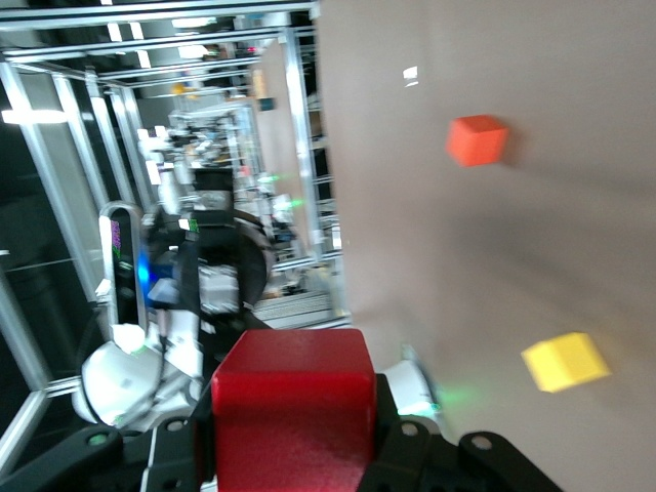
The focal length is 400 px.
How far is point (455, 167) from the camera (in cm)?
64.9
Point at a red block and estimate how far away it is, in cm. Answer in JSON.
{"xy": [294, 392], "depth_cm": 12.4}
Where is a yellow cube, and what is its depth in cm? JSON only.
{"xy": [566, 361], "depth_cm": 44.0}
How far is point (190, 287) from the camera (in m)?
0.30
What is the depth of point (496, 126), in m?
0.52
